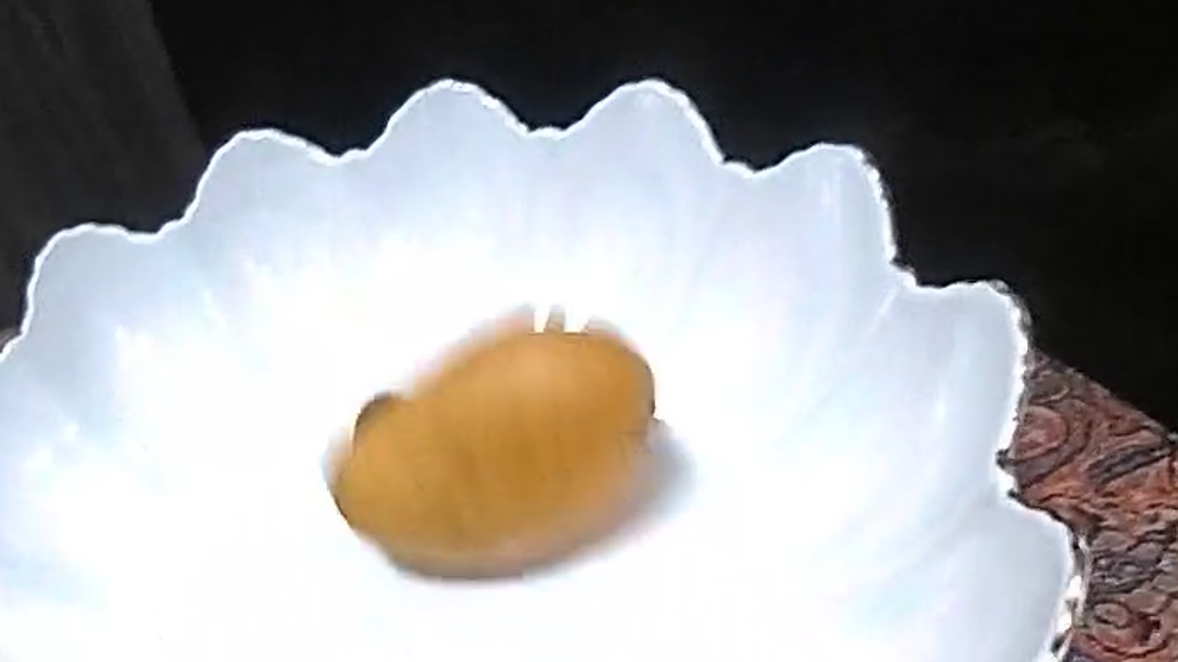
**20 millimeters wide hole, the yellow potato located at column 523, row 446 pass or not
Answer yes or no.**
no

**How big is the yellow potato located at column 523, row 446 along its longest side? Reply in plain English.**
The longest visible dimension of the yellow potato located at column 523, row 446 is 78 millimeters.

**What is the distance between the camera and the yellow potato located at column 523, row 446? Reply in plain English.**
The yellow potato located at column 523, row 446 is at a depth of 235 millimeters.

